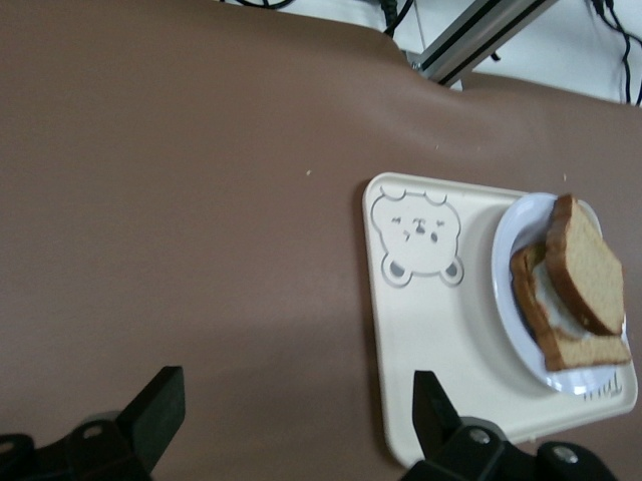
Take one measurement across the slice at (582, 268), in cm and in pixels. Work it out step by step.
Actual size: about 13.3 cm
Edge pixels: (551, 223), (622, 326)
Size in pixels = sqrt((622 - 551)^2 + (326 - 223)^2) = 125 px
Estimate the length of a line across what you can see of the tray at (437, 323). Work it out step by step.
Actual size: about 27.7 cm
Edge pixels: (463, 183), (518, 442)
Size in pixels = sqrt((518 - 463)^2 + (442 - 183)^2) = 265 px
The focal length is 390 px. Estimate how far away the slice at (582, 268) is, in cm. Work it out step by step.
Distance from the camera = focal length * actual size / size in pixels = 390 * 13.3 / 125 = 41.5 cm
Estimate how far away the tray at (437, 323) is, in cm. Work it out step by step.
Distance from the camera = focal length * actual size / size in pixels = 390 * 27.7 / 265 = 40.8 cm
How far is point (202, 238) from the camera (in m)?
0.304
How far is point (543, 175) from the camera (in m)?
0.526
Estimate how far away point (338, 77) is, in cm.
40.7
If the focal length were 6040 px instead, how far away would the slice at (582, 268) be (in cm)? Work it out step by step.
Distance from the camera = focal length * actual size / size in pixels = 6040 * 13.3 / 125 = 642.7 cm
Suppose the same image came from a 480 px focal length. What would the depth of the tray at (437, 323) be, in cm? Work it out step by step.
Distance from the camera = focal length * actual size / size in pixels = 480 * 27.7 / 265 = 50.2 cm
